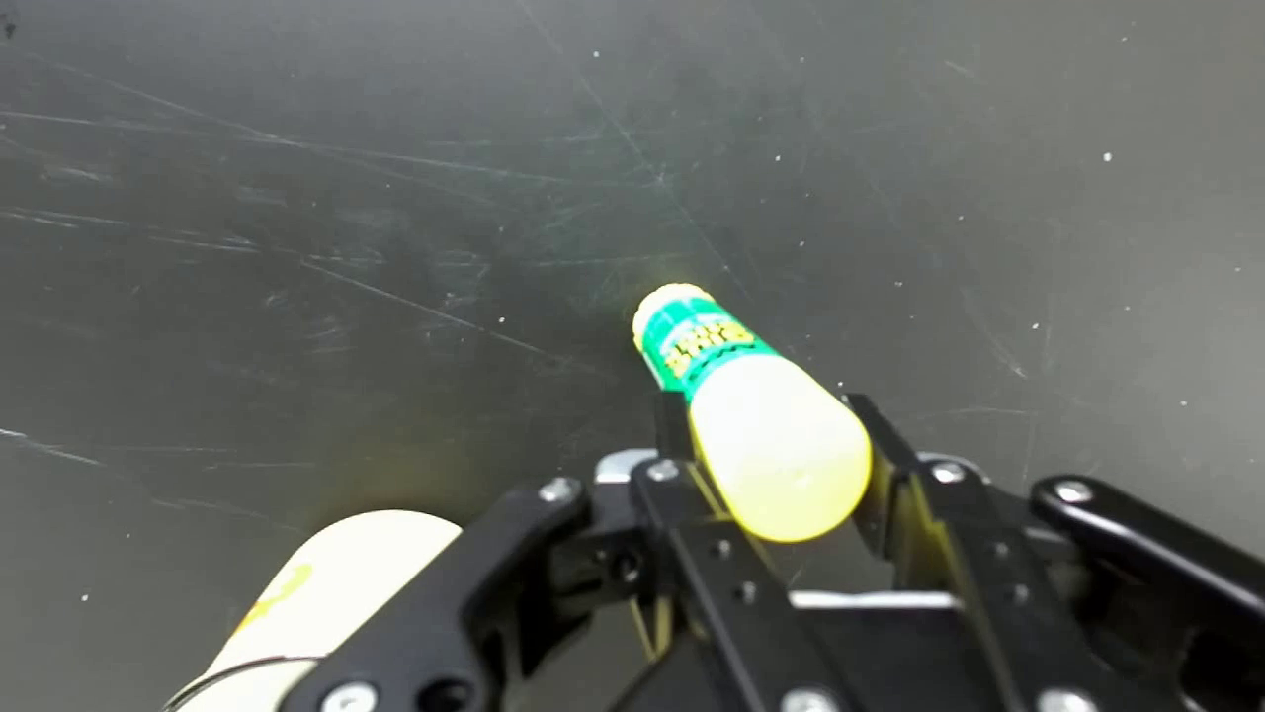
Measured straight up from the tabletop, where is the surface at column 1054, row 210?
about 0.0 cm
